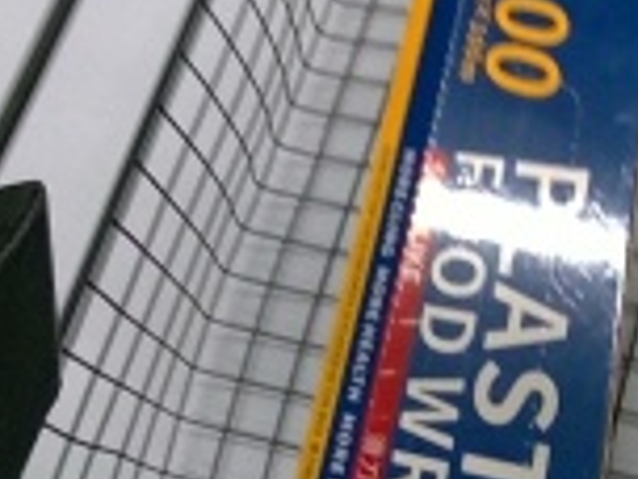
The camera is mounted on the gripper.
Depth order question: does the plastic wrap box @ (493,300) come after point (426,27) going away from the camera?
no

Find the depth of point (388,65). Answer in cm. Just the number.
26.1

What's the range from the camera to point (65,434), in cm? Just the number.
23.5

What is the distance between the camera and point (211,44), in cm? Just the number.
28.3

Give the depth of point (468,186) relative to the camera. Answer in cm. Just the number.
17.5

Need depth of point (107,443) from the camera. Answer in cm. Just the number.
23.7

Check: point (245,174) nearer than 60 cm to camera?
yes

